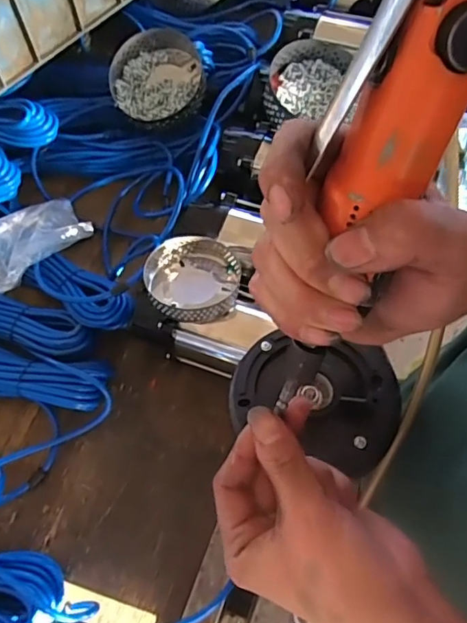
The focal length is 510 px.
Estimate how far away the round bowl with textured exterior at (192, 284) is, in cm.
58.6
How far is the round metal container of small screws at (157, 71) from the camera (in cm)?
74.5
